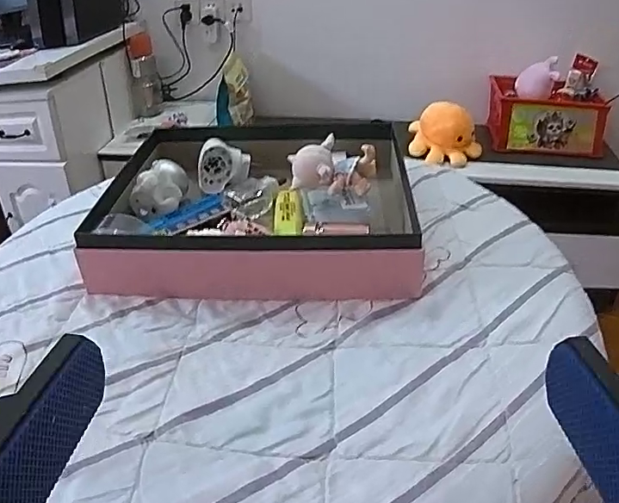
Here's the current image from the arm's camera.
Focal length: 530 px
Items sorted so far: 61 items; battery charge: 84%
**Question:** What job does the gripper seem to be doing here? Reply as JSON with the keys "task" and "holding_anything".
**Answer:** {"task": "probably picking items out of or putting them into a box on the table", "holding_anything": false}

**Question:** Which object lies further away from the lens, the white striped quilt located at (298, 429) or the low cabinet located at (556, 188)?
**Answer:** low cabinet

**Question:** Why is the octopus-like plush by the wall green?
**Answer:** It's orange, not green.

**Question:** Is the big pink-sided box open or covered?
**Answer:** Open at the top

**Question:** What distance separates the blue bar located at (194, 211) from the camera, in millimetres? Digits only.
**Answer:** 512

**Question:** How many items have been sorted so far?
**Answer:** 61 items

